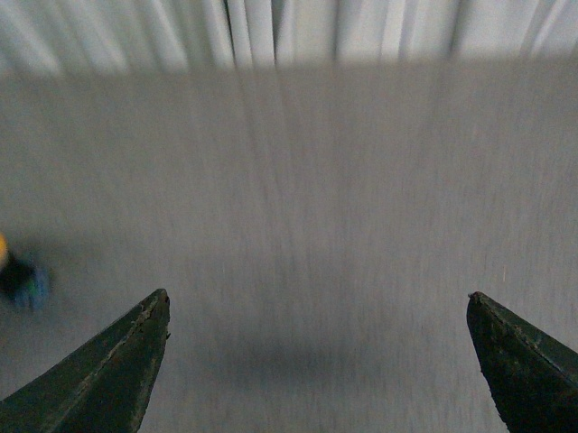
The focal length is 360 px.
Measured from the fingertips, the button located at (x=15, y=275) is thirty-six centimetres away.
